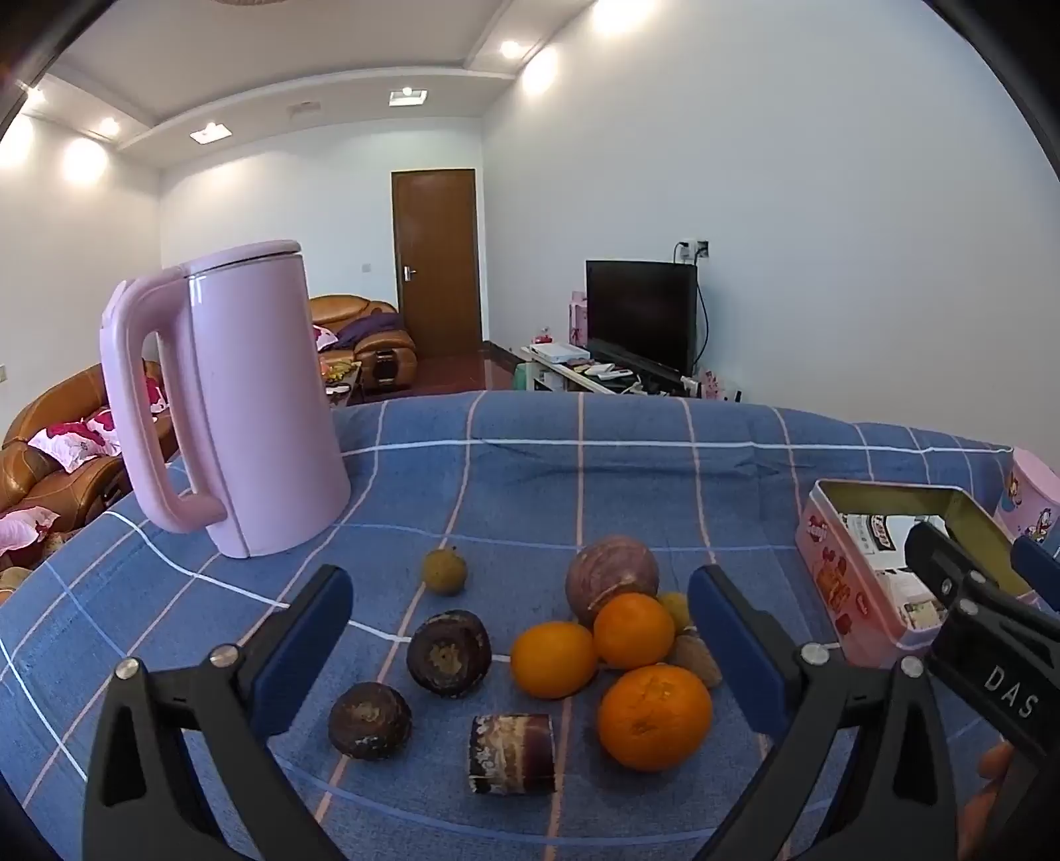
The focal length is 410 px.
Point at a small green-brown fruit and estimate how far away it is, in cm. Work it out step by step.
Pixel: (444, 570)
Edges: (421, 571), (467, 571)
Apparent span = 467 - 421 = 46 px
True span ≈ 2.6 cm
Depth = focal length × true span / apparent span = 410 × 2.6 / 46 = 23.2 cm
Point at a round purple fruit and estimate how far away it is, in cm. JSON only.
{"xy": [613, 578], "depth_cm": 17.8}
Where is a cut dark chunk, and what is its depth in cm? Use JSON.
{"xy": [511, 752], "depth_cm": 11.3}
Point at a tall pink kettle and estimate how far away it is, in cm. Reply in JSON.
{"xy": [246, 405], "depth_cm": 21.8}
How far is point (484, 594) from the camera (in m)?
0.23
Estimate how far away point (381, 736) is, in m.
0.12
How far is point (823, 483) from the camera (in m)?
0.23
